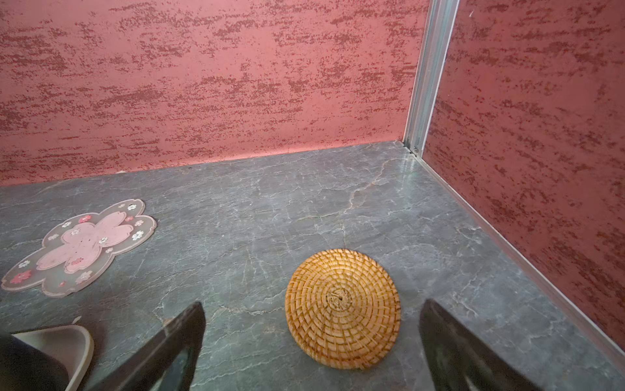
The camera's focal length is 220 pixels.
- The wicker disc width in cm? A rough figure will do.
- 10 cm
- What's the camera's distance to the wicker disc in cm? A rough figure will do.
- 21 cm
